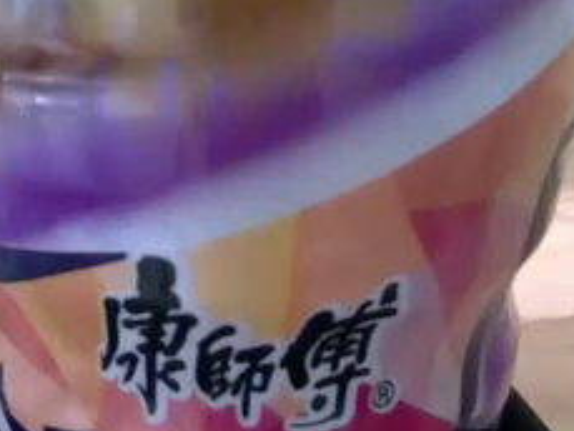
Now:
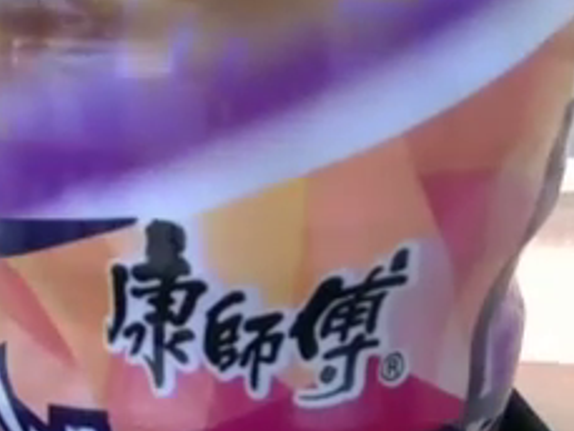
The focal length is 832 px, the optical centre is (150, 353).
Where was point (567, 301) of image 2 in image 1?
out of view
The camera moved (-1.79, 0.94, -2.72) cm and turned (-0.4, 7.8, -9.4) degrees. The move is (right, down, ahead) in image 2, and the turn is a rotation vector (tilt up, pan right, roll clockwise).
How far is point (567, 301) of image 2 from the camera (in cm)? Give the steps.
In image 1: out of view, so can't triangulate
Depth by eye ~ 58.6 cm
